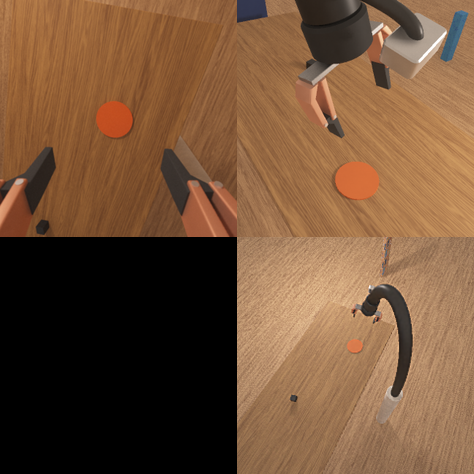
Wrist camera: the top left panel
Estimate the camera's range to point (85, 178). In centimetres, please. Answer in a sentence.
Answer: The distance between the lens and point (85, 178) is 45.5 centimetres.
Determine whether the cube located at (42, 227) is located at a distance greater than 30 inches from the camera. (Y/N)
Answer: N.
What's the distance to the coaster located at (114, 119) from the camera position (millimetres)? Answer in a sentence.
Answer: The camera is separated from the coaster located at (114, 119) by 393 millimetres.
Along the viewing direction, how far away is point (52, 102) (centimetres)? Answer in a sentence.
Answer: Point (52, 102) appears at a camera distance of 41.9 centimetres.
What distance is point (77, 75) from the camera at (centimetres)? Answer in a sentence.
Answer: Relative to the camera, point (77, 75) sits at a depth of 39.0 centimetres.
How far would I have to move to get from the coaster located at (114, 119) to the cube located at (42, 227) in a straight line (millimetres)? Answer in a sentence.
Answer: Between the coaster located at (114, 119) and the cube located at (42, 227), the distance is 460 millimetres.
